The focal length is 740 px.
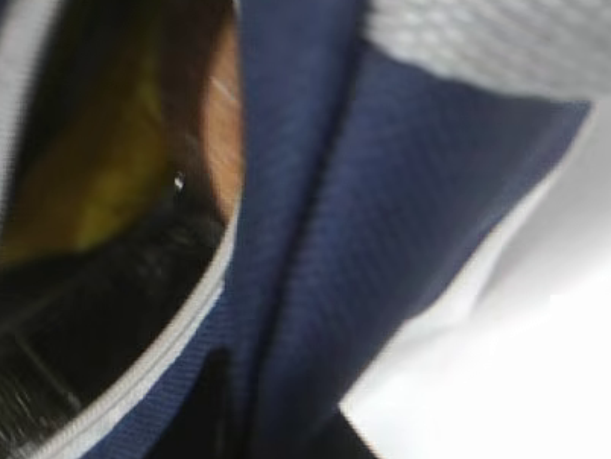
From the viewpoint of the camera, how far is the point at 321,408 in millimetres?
95

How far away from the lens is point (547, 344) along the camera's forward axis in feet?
0.860

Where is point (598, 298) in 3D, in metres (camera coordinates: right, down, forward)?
(0.095, 0.023, 0.250)

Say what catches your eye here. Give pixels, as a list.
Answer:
- banana [114, 157]

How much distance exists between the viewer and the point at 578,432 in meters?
0.264

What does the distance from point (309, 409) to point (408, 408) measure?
216 mm

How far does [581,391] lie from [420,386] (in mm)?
59

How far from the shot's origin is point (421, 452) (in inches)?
11.80

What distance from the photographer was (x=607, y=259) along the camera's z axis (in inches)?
9.64

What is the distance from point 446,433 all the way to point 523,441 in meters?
0.030

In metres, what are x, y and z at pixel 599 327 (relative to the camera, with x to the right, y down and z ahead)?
(0.096, 0.032, 0.252)

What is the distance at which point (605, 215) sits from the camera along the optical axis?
241 mm

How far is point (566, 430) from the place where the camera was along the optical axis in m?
0.266

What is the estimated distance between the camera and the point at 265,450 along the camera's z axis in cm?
9.0
